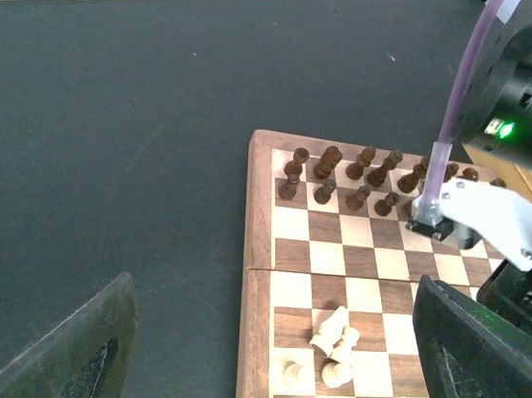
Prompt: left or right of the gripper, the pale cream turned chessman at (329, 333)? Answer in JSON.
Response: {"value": "right"}

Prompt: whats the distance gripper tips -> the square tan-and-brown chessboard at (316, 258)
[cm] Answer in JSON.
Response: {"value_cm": 23.0}

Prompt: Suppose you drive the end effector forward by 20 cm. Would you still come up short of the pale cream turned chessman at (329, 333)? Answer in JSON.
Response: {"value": false}

